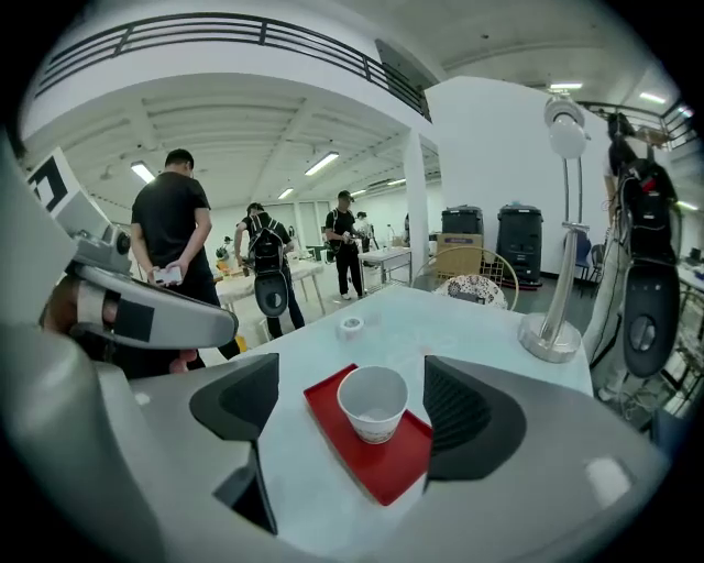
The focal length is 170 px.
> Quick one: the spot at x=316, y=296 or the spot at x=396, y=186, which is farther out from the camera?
spot at x=396, y=186
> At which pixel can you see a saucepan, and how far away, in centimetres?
No saucepan visible.
